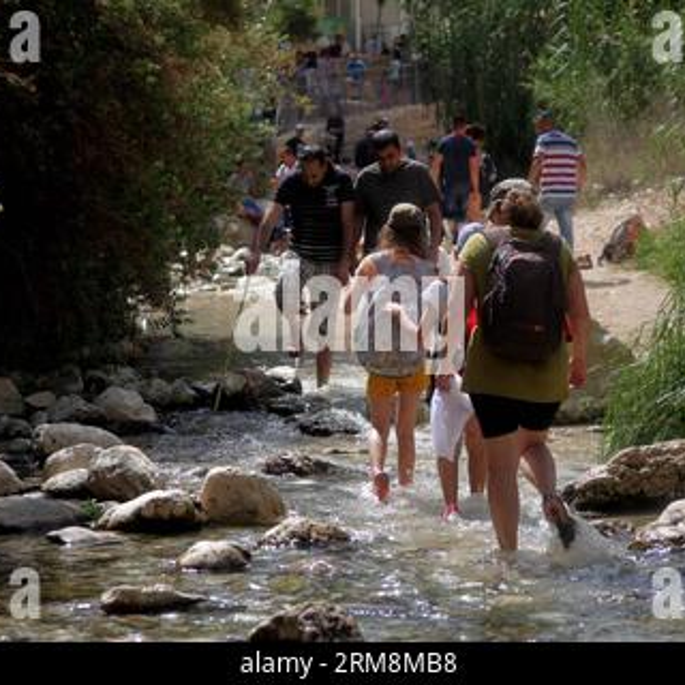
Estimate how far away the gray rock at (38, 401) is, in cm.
1346.9
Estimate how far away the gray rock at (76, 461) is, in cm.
1073.4
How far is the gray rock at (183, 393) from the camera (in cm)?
1396.5
